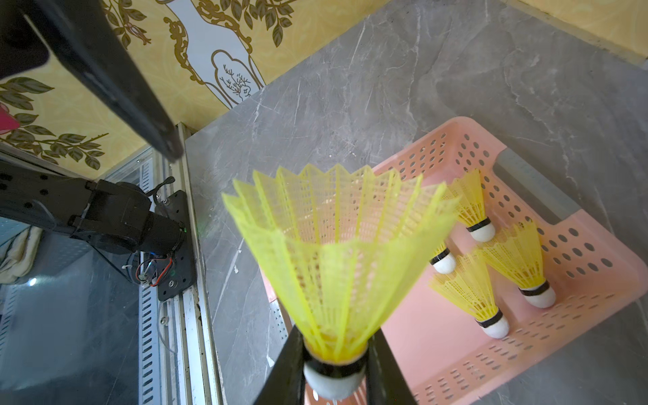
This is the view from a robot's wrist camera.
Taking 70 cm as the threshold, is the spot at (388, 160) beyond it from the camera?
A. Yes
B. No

B

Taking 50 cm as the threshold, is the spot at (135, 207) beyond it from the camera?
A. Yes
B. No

B

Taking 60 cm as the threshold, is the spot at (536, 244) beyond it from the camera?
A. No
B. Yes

A

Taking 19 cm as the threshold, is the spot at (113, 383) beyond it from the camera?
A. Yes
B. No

A

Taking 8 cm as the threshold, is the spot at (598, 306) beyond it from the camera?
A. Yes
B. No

A

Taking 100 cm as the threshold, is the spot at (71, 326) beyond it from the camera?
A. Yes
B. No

B

